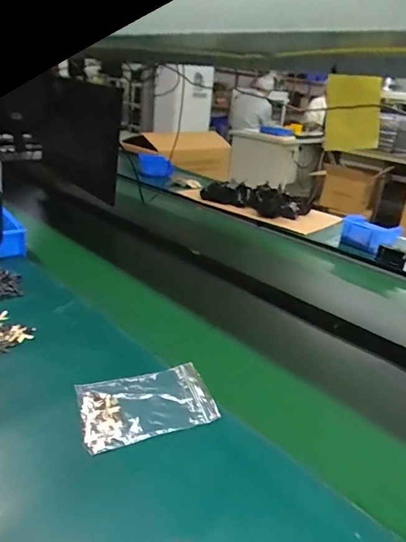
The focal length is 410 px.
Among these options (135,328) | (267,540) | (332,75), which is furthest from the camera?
(332,75)

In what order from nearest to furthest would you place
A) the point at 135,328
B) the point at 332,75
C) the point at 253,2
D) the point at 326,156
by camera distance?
the point at 253,2 → the point at 135,328 → the point at 332,75 → the point at 326,156

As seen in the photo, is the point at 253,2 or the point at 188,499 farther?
the point at 188,499

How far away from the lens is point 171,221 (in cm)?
102.6

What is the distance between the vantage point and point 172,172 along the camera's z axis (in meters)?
1.161

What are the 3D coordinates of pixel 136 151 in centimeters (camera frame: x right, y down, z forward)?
(-16.1, -29.2, 100.6)

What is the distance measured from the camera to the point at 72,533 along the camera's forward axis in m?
0.359

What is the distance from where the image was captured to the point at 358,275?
1.061 meters

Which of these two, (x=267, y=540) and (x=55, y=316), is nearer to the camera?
(x=267, y=540)

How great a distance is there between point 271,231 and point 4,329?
753 mm

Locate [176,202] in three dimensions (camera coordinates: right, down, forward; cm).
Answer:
(-6.7, -17.3, 104.1)

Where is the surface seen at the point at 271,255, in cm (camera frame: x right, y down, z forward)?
(20.1, -4.5, 121.6)

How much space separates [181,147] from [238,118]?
1.221 meters

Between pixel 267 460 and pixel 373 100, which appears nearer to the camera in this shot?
pixel 267 460

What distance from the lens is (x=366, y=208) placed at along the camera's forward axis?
7.768 ft

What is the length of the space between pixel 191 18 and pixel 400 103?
2200 millimetres

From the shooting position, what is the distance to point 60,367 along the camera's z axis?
0.514 m

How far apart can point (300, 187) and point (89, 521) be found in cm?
222.1

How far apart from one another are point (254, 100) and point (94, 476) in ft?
7.452

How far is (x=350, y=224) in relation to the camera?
1006 millimetres

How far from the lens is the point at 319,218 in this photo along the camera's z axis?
1.195m

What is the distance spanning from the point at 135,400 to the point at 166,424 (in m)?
0.055

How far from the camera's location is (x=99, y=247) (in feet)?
3.330
